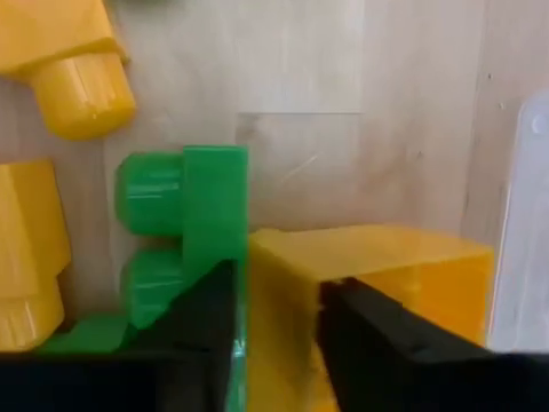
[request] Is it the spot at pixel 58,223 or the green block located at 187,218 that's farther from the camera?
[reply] spot at pixel 58,223
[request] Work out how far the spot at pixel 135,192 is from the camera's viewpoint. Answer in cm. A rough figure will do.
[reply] 11
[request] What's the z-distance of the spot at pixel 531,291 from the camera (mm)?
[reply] 181
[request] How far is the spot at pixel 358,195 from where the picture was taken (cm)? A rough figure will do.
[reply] 16
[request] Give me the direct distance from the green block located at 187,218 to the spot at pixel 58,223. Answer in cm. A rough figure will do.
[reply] 6
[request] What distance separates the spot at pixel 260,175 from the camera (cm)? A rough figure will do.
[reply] 15
